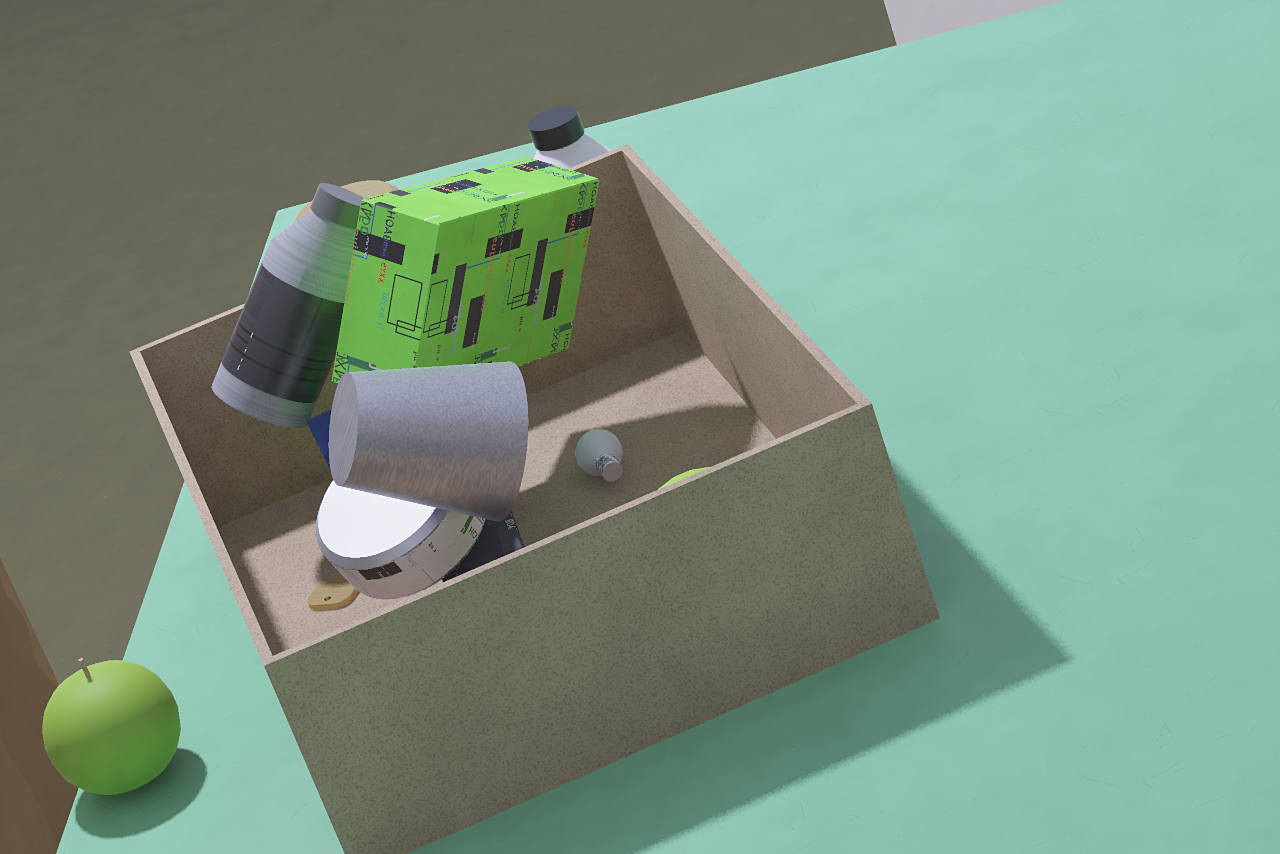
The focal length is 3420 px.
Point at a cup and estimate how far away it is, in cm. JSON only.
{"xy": [433, 436], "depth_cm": 162.2}
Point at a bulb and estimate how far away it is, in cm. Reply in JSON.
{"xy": [600, 454], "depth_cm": 181.8}
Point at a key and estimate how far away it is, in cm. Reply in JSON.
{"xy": [332, 594], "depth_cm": 180.6}
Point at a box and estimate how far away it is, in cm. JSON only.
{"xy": [467, 269], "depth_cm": 173.0}
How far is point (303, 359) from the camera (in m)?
1.799
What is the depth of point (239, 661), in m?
1.788
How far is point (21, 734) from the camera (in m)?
2.441
